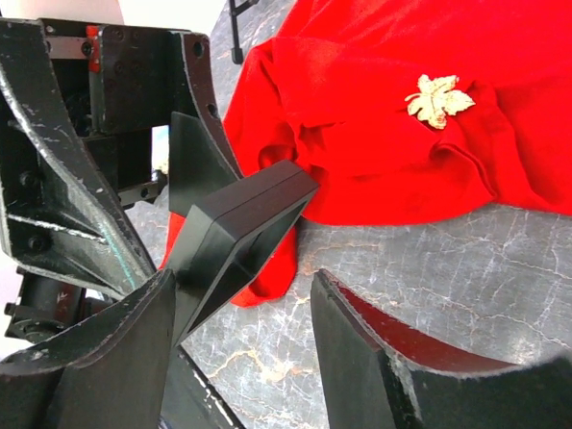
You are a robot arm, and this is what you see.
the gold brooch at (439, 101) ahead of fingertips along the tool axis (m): 0.160
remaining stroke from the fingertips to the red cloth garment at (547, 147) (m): 0.096
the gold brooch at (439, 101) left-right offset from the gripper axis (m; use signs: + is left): -0.131
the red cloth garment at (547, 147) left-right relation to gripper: right
